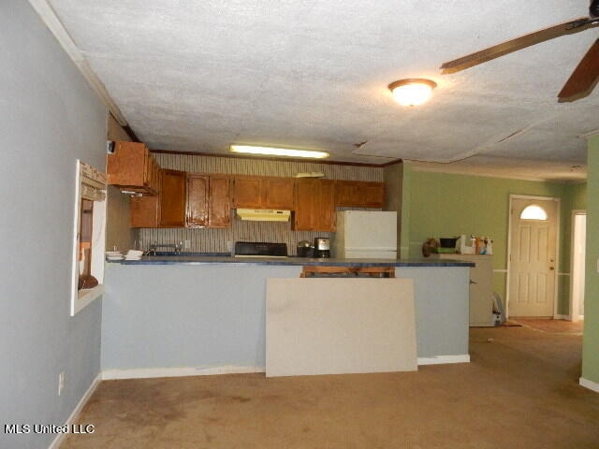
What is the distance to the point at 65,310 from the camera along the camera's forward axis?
111 inches

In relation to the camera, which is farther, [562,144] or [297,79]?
[562,144]

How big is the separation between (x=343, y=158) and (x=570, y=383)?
3918mm

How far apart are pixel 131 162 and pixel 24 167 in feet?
6.38

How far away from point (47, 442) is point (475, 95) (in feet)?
12.4

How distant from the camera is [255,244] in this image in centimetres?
648

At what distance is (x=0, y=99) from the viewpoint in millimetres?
1837

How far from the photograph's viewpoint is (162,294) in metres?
4.14

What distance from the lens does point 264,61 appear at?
9.29 ft

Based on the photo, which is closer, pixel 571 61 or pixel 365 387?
pixel 571 61

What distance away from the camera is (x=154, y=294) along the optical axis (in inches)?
163

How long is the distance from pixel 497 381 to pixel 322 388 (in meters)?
1.78

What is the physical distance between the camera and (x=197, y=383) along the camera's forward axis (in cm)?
395

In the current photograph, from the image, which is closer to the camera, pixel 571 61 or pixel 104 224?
pixel 571 61

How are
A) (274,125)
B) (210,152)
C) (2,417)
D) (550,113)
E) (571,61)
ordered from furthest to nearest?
(210,152)
(274,125)
(550,113)
(571,61)
(2,417)

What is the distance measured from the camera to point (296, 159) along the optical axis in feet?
21.5

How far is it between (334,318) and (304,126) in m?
2.01

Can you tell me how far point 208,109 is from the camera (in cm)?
398

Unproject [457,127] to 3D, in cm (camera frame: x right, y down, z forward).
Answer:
(161, -99, 441)

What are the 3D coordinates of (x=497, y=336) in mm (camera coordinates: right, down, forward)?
(2853, 1612, 6234)

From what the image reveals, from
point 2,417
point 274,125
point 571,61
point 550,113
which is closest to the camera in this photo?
point 2,417

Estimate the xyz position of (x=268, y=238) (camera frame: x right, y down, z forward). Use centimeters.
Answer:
(-48, 21, 668)

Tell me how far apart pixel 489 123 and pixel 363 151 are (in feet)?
6.10
